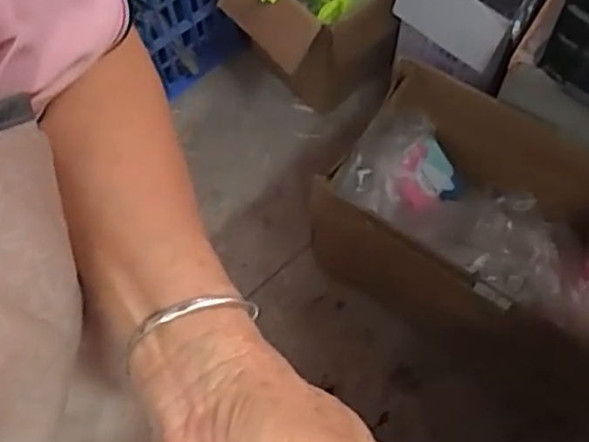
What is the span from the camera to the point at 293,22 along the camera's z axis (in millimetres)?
1044

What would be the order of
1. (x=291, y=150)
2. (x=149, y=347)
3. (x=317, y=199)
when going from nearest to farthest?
(x=149, y=347) < (x=317, y=199) < (x=291, y=150)

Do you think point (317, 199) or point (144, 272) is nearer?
point (144, 272)

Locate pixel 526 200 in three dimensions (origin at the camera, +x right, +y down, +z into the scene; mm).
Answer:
(340, -32, 998)

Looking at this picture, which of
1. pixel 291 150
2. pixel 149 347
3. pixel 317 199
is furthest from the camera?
pixel 291 150

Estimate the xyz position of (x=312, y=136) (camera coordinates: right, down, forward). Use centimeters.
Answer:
(3.2, -15.8, 122.9)

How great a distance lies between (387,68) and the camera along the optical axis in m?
1.161

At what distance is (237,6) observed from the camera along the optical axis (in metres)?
1.076

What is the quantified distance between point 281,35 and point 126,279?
84.3cm

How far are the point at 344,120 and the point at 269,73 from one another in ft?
0.563

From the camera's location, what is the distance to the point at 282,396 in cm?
25.0

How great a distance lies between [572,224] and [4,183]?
89.2 cm

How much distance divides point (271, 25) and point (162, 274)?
2.798ft

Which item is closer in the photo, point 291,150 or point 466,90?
point 466,90

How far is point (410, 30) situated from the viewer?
1.054 meters

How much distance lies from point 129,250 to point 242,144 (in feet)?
3.379

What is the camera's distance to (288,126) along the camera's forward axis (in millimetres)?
1262

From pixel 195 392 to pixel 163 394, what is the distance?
1.6cm

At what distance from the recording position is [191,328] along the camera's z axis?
272mm

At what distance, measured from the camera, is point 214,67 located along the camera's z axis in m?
1.294

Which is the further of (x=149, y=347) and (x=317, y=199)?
(x=317, y=199)

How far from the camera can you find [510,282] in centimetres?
85.1

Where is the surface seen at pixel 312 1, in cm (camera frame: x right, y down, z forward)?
(3.4, -39.7, 118.7)
